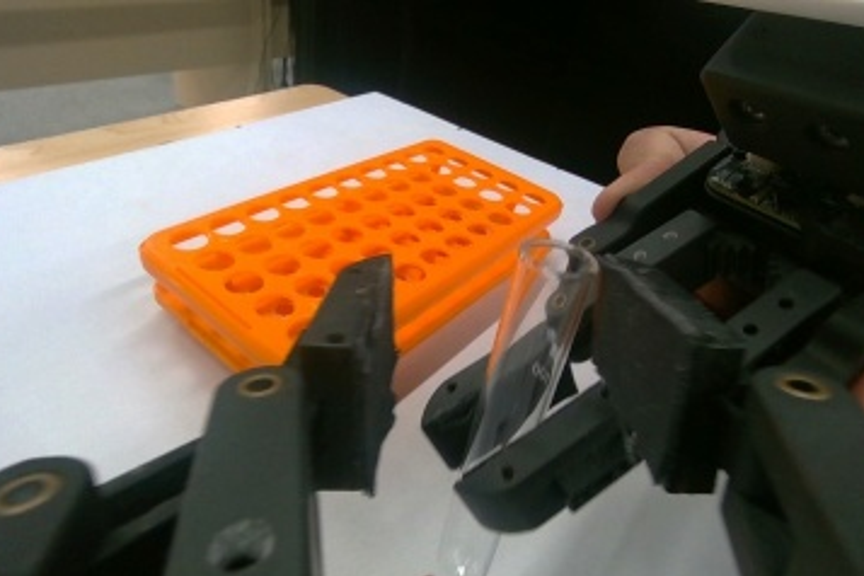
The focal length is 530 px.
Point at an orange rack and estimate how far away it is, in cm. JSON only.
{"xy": [422, 204], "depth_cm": 34.3}
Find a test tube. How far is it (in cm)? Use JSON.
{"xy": [550, 291], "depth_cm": 9.4}
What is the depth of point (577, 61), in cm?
107.0
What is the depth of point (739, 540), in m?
0.066
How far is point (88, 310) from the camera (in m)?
0.280
